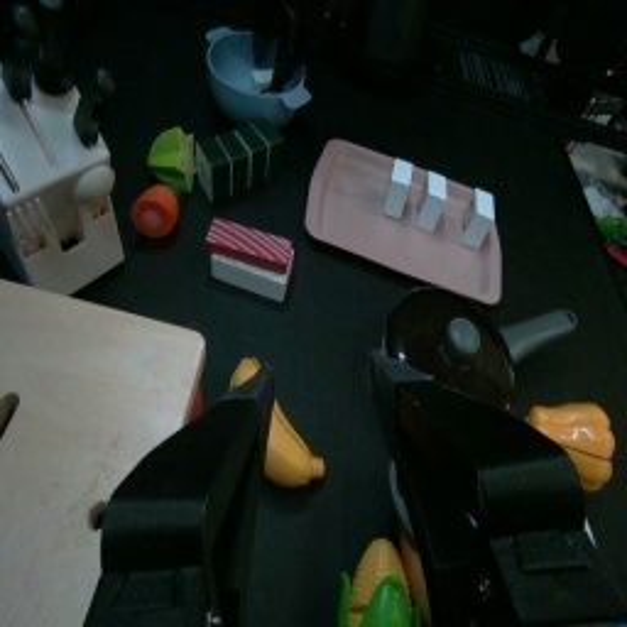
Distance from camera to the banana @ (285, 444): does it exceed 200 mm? yes
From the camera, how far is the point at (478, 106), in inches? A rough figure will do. approximately 28 in
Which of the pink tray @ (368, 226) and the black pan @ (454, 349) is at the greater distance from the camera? the pink tray
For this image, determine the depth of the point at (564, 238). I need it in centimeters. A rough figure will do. approximately 56 cm
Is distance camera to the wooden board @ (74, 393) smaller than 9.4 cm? no
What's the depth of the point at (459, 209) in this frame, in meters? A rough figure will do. approximately 0.54 m
